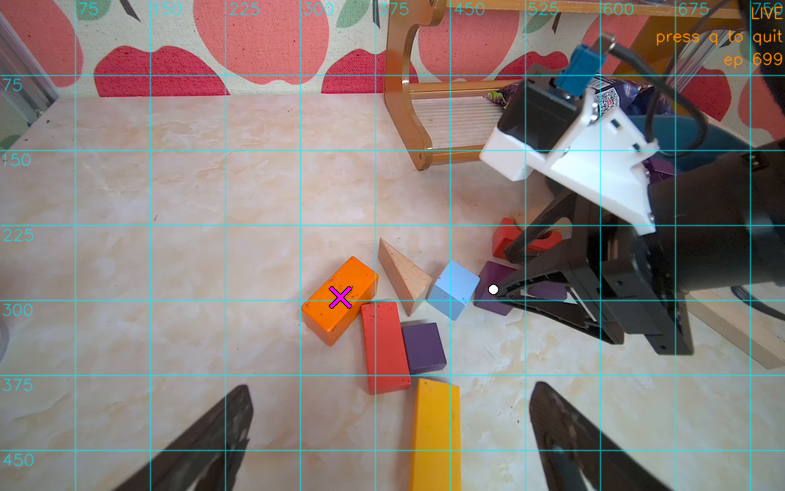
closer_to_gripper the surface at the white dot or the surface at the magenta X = surface at the magenta X
